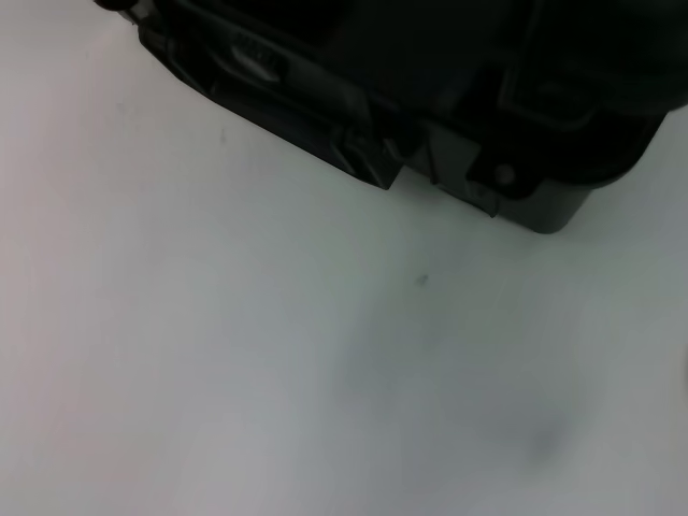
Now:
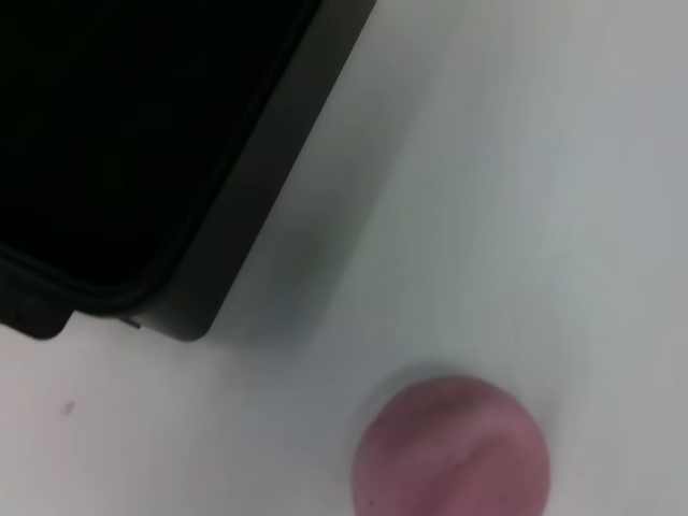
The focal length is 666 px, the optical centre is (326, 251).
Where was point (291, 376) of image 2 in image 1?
[634, 281]
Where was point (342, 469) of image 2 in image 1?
[676, 373]
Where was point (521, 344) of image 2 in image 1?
out of view
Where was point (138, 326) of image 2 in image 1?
[494, 215]
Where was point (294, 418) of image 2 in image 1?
[632, 320]
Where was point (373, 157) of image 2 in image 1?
out of view
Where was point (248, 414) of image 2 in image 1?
[588, 310]
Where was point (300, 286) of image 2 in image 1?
[650, 196]
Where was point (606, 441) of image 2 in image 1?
out of view
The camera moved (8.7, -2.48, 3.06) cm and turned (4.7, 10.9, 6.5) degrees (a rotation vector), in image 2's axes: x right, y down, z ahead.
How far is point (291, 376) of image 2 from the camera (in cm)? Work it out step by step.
Same point in image 1: (634, 281)
Lens distortion: small
Without the rotation = (634, 281) rotated by (-4.7, -10.9, -6.5) degrees = (497, 306)
Shift in x = 497 - 291 = 206 px
Pixels from centre = 497 - 326 = 171 px
Depth = (focal length * move right - pixels from centre * move ahead) / shift = (666 * 8.7 - 171 * 3.06) / 206 = (5794.2 - 523.26) / 206 = 5270.94 / 206 = 25.6 cm
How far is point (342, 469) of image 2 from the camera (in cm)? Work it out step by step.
Same point in image 1: (676, 373)
Lens distortion: small
Without the rotation = (676, 373) rotated by (-4.7, -10.9, -6.5) degrees = (545, 387)
Shift in x = 545 - 342 = 203 px
Pixels from centre = 545 - 326 = 219 px
Depth = (focal length * move right - pixels from centre * move ahead) / shift = (666 * 8.7 - 219 * 3.06) / 203 = (5794.2 - 670.14) / 203 = 5124.06 / 203 = 25.2 cm
